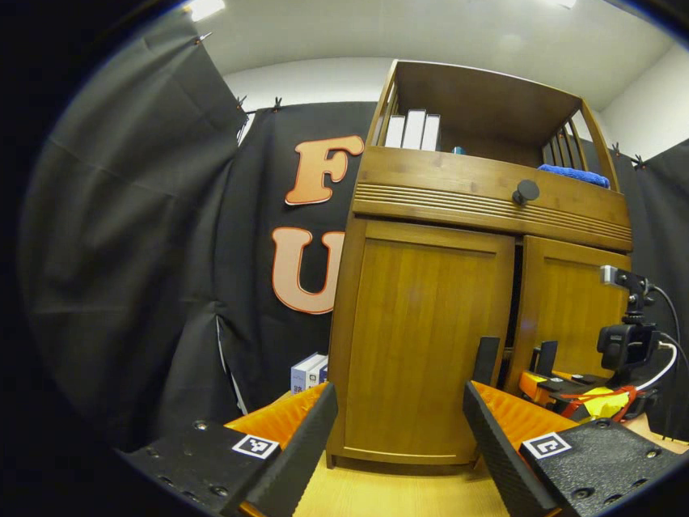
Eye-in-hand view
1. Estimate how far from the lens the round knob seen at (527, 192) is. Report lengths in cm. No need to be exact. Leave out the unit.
31
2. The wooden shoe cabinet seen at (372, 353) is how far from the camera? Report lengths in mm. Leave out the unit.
375
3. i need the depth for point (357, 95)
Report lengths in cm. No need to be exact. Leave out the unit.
113
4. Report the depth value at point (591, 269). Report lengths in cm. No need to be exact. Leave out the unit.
29
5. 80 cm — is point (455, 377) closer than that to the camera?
Yes.
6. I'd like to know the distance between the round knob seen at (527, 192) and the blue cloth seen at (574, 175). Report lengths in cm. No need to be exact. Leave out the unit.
20
